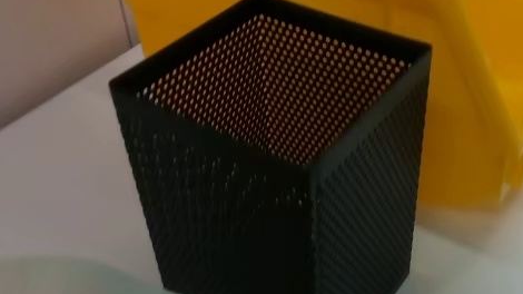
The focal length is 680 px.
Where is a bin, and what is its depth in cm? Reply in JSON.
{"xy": [273, 124], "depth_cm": 27.5}
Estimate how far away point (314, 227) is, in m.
0.185
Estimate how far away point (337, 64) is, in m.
0.238
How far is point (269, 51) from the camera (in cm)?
25.3
